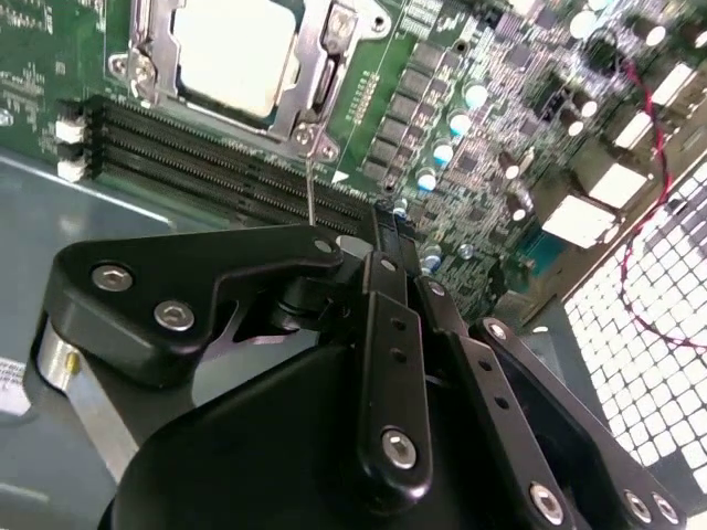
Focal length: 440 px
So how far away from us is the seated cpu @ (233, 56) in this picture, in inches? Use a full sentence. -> The distance from the camera to the seated cpu @ (233, 56) is 6.6 in.
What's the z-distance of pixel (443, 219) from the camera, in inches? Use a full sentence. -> The distance between the lens and pixel (443, 219) is 8.3 in.
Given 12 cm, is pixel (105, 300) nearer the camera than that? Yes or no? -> yes
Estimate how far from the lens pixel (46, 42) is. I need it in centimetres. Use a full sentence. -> Pixel (46, 42) appears at a camera distance of 18.0 cm.
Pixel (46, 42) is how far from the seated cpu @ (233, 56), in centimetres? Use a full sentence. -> The estimated distance from pixel (46, 42) to the seated cpu @ (233, 56) is 8.3 cm.
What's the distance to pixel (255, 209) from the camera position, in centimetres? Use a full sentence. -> Pixel (255, 209) appears at a camera distance of 21.8 cm.
